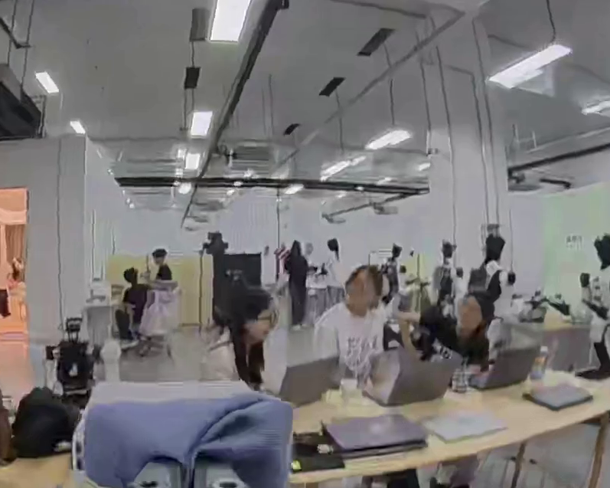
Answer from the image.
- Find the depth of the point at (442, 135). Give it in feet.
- About 21 feet.
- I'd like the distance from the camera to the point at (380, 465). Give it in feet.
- About 4 feet.
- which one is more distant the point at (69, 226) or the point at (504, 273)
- The point at (69, 226).
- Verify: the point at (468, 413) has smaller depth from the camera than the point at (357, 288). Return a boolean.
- True
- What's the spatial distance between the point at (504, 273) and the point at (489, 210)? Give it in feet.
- About 8 feet.
